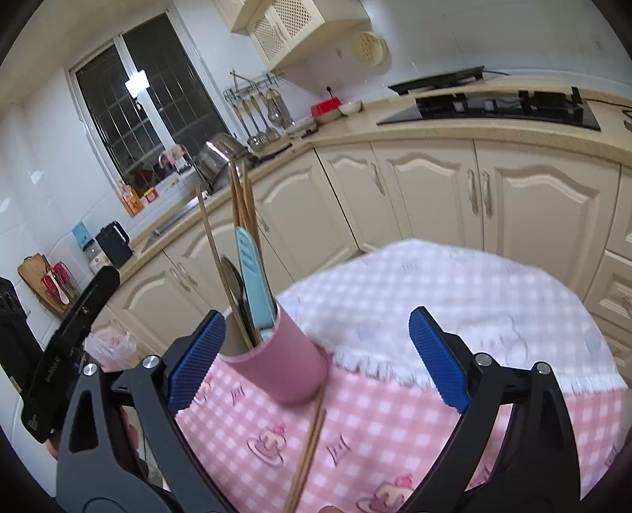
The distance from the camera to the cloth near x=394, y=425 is 17.0 centimeters.
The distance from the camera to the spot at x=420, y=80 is 58.8 centimeters.
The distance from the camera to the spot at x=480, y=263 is 26.5 centimeters.
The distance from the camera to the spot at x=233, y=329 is 23.7 centimeters.
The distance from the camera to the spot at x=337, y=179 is 115.3 centimeters.
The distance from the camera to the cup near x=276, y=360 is 19.3 centimeters.
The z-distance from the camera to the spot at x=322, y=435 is 18.8 centimeters.
